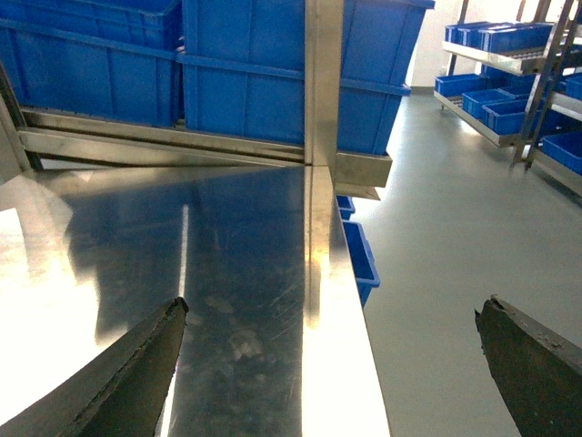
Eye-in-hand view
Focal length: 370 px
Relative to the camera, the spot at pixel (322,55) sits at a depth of 63.8 centimetres.
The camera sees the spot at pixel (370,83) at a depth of 73.9 centimetres.
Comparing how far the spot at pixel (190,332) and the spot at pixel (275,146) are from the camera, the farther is the spot at pixel (275,146).
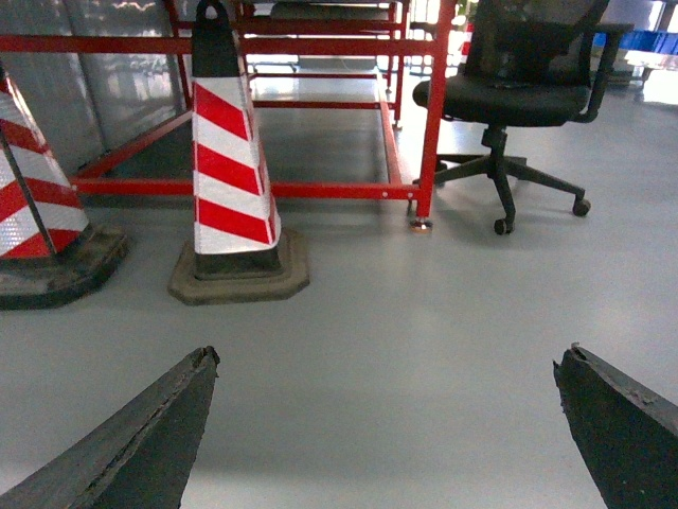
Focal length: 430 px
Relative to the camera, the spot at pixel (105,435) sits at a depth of 7.3 centimetres.
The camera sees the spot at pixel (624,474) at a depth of 7.7 centimetres.
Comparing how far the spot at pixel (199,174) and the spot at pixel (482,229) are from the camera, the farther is the spot at pixel (482,229).
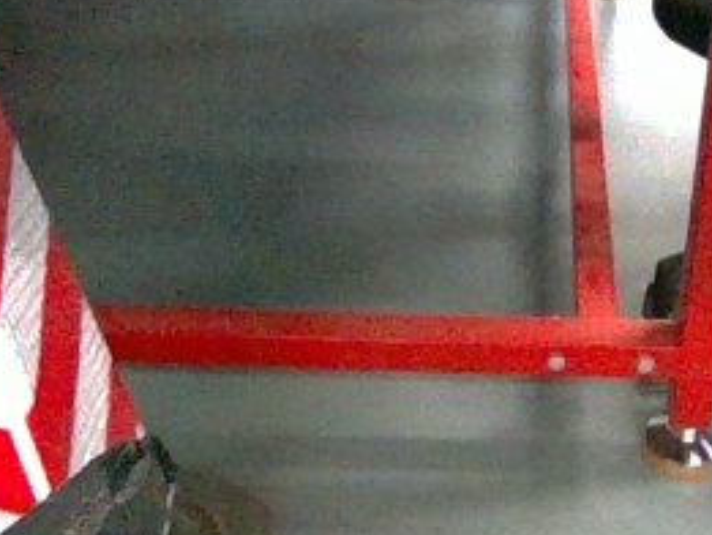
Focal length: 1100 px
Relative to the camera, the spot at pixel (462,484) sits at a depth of 104.3 centimetres.
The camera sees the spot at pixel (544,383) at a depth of 114.7 centimetres.
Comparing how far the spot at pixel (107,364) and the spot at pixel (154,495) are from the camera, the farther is the spot at pixel (107,364).
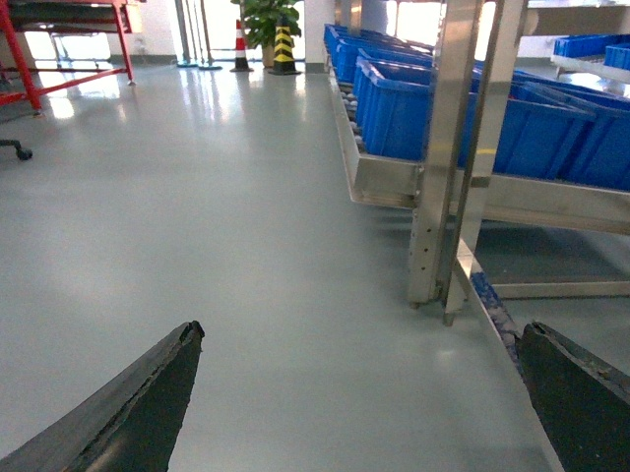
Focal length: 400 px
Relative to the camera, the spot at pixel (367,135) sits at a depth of 88.8 centimetres.
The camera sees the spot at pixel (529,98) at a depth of 105.7 centimetres.
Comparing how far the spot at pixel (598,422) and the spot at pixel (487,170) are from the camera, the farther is the spot at pixel (487,170).
